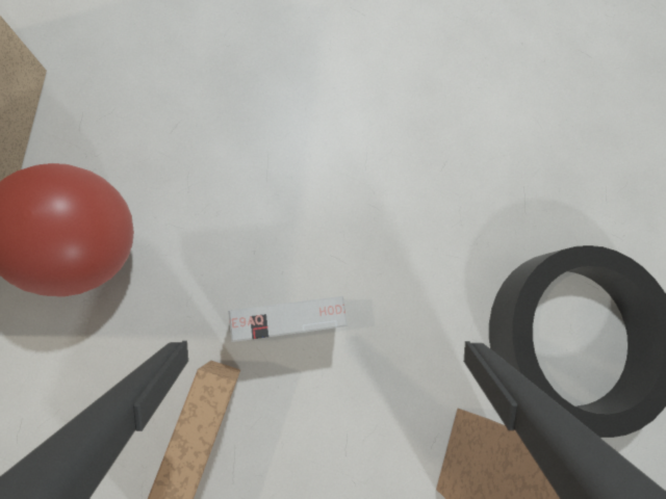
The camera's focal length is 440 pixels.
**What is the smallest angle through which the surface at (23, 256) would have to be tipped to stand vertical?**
55°

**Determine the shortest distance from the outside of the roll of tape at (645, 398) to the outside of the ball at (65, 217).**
18.8cm

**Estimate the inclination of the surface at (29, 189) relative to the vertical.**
68°

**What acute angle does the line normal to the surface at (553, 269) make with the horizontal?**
90°

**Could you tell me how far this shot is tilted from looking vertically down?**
13°

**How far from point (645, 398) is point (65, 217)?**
28.6cm

